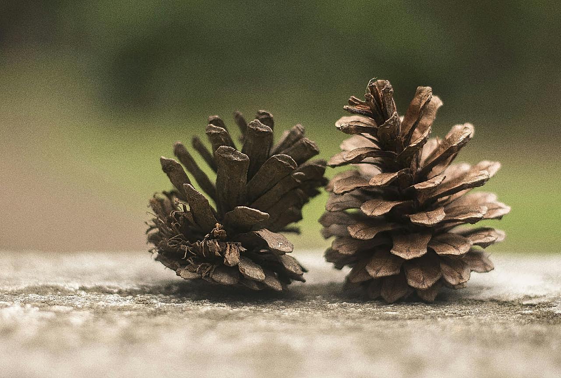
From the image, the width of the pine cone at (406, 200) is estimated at 4.9 centimetres.
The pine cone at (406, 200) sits 22.7 centimetres from the camera.
